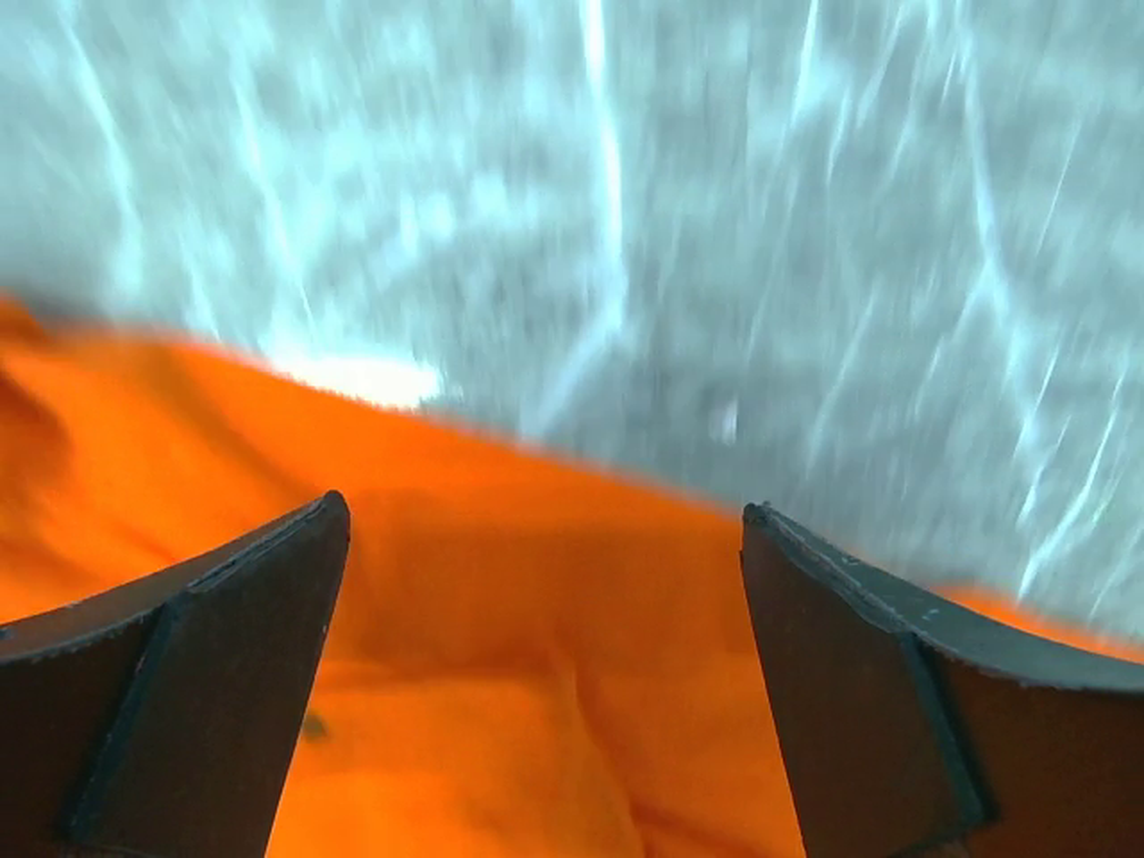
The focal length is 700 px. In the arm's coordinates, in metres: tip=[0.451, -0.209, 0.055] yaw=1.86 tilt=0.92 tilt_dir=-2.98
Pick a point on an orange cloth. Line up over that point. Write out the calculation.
Orange cloth: at (542, 680)
Spot straight below the gripper: (527, 505)
Gap right in the picture: about 0.008 m
Gap up in the picture: about -0.054 m
Picture right, in the arm's axes = (cos(yaw), sin(yaw)) = (cos(1.86), sin(1.86)) = (-0.285, 0.958)
Picture up, in the arm's axes = (-sin(yaw), cos(yaw)) = (-0.958, -0.285)
Move = gap right * picture right + gap up * picture up = 0.008 * (-0.285, 0.958) + (-0.054) * (-0.958, -0.285) = (0.049, 0.023) m
New position = tip + move = (0.451, -0.209) + (0.049, 0.023) = (0.500, -0.186) m
Distance to move = sqrt(0.049^2 + 0.023^2) = 0.054 m
Lined up already (within 0.02 m)? 0.054 >= 0.02, so no
